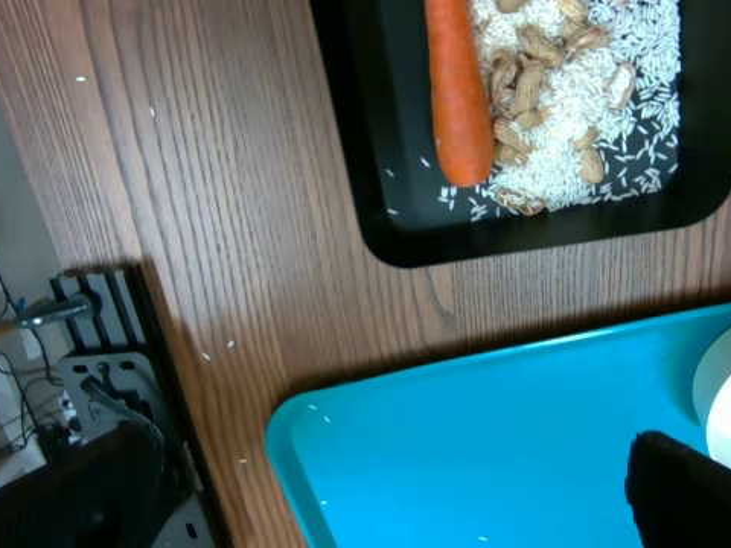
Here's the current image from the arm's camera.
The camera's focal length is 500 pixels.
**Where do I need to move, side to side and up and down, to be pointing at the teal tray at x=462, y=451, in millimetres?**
Aligning the claw with the teal tray at x=462, y=451 in the gripper frame takes 49mm to the right and 196mm down.

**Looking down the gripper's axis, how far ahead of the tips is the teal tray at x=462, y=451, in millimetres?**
Counting only the direction the gripper points, the teal tray at x=462, y=451 is ahead of the jaw tips by 191mm.

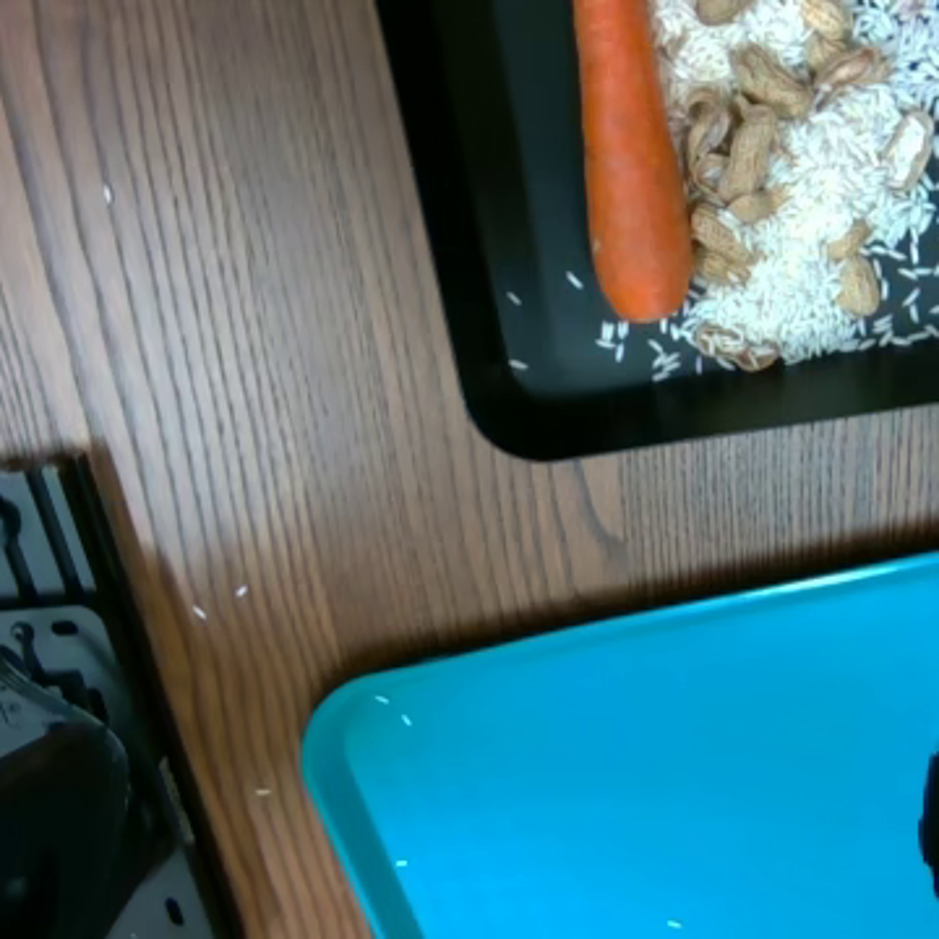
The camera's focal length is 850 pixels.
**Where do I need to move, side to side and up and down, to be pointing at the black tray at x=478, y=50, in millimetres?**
Aligning the claw with the black tray at x=478, y=50 in the gripper frame takes 14mm to the left and 74mm up.

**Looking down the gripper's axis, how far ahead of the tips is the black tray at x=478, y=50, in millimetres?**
Counting only the direction the gripper points, the black tray at x=478, y=50 is ahead of the jaw tips by 225mm.

